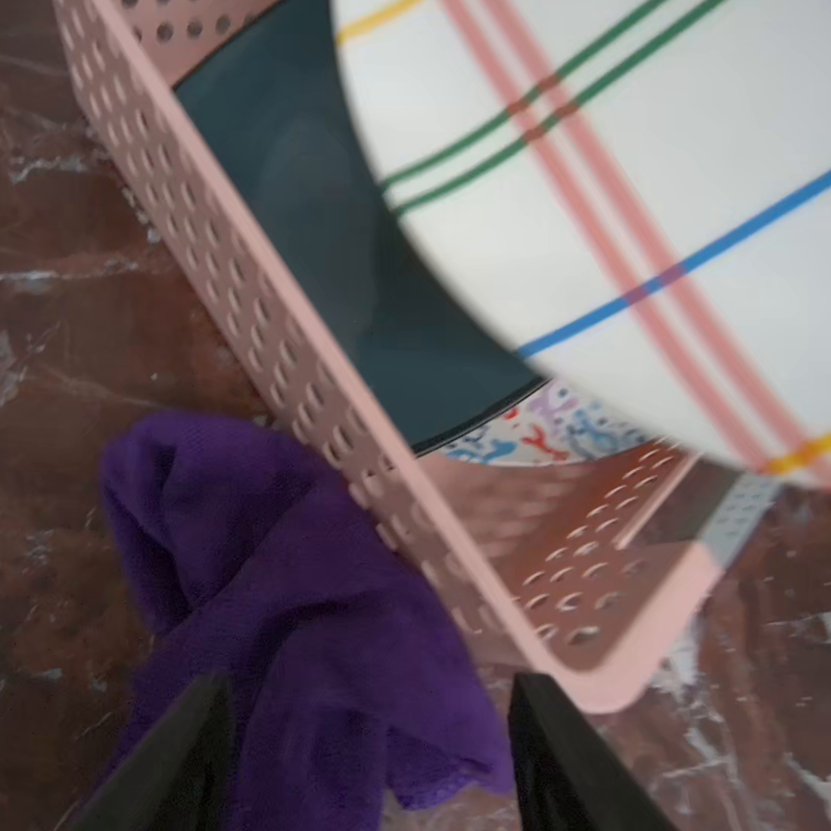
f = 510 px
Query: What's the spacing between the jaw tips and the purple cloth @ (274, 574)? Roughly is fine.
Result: From the end effector fingertips to the purple cloth @ (274, 574) it is 6 cm.
